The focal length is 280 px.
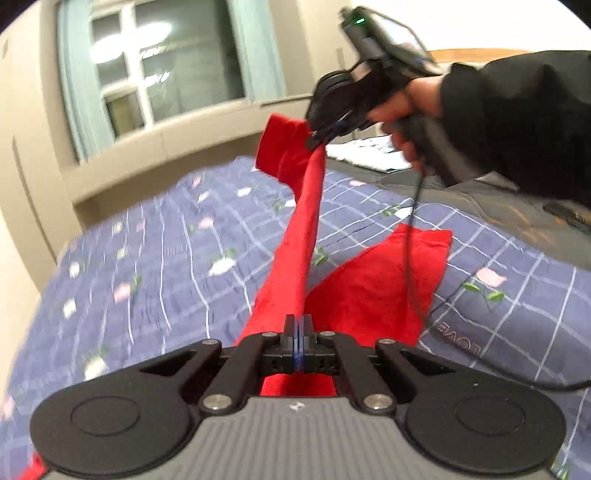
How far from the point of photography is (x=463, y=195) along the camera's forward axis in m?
0.575

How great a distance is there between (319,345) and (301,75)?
217.0 centimetres

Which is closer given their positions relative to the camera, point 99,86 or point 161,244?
point 161,244

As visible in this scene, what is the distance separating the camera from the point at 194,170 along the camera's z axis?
5.364 feet

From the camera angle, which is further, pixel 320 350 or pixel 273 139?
pixel 273 139

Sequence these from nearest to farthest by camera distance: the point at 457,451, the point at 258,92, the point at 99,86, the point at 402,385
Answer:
1. the point at 457,451
2. the point at 402,385
3. the point at 99,86
4. the point at 258,92

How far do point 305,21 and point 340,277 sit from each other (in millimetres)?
1995

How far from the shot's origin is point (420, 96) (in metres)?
0.193

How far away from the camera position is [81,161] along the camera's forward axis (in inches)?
55.58

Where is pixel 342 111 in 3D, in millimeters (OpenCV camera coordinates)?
(45, -149, 250)

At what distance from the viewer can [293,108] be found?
1.669 meters

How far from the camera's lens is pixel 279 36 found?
1.697 meters

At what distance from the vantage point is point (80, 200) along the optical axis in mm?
1225

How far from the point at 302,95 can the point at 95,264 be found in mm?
1679

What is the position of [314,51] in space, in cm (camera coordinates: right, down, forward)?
(11.5, -145.6, 154.2)

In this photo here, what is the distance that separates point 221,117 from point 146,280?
1370 millimetres

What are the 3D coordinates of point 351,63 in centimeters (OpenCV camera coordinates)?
(40.1, -148.4, 169.2)

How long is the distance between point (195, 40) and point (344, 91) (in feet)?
8.292

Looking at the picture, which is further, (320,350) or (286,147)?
(286,147)

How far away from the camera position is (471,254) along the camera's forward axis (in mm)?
328

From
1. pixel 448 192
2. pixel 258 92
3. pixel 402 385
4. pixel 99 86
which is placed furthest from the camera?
pixel 258 92

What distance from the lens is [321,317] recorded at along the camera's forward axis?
29.2cm

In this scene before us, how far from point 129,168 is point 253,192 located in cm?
109.4
